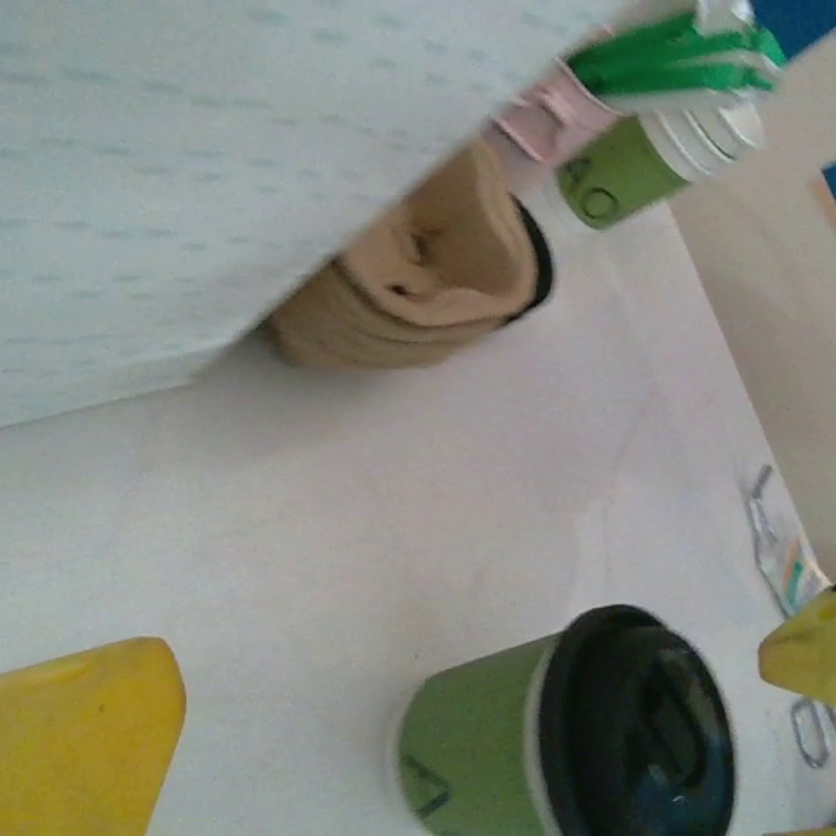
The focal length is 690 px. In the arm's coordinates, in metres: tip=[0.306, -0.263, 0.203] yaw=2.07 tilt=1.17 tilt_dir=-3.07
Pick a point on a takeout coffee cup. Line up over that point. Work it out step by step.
Takeout coffee cup: pixel (465, 749)
Spot straight below the gripper: (96, 758)
Error right in the picture ≈ 0.098 m
Error up in the picture ≈ 0.005 m
Picture right, in the arm's axes = (cos(yaw), sin(yaw)) = (cos(2.07), sin(2.07)) = (-0.479, 0.878)
Picture up, in the arm's axes = (-sin(yaw), cos(yaw)) = (-0.878, -0.479)
Move = error right × picture right + error up × picture up = 0.098 × (-0.479, 0.878) + 0.005 × (-0.878, -0.479) = (-0.051, 0.084) m
Goal = tip + move = (0.306, -0.263) + (-0.051, 0.084) = (0.255, -0.179) m
Length of the move = √((-0.051)² + 0.084²) = 0.098 m
Already lined up (within 0.02 m)? 0.098 ≥ 0.02, so no
